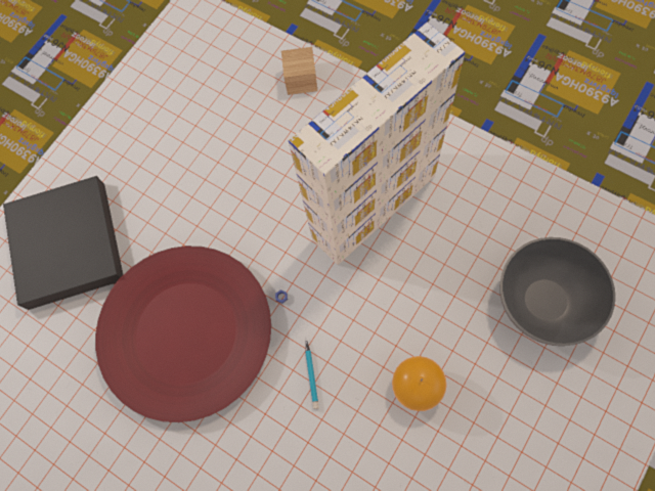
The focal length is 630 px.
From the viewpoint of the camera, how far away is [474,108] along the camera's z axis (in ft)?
6.105

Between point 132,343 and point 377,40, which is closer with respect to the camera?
point 132,343

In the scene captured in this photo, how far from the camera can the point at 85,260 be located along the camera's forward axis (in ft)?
2.865

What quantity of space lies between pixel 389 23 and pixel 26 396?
1.570m

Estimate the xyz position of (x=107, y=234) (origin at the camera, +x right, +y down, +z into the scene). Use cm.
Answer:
(-31.0, -1.5, 88.4)

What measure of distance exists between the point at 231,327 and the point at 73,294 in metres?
0.233

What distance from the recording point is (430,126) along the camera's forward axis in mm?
732

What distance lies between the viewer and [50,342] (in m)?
0.870

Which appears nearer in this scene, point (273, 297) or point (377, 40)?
point (273, 297)

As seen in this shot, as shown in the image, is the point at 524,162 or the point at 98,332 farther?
the point at 524,162

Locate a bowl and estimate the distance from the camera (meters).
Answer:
[557, 292], 0.848 meters

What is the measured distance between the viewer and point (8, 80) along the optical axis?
6.537 ft

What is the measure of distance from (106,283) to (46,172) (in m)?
0.217

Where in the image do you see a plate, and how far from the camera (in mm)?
(183, 333), 859 mm

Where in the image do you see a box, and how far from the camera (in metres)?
(61, 242), 0.884 metres

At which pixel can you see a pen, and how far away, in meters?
[311,376], 0.826 meters

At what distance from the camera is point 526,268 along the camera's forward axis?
2.792 feet

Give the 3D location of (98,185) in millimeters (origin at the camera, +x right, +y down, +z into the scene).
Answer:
(-333, -87, 911)

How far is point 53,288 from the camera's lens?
0.862m

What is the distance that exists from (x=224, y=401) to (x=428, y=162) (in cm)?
41.3

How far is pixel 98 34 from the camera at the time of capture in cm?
203.0
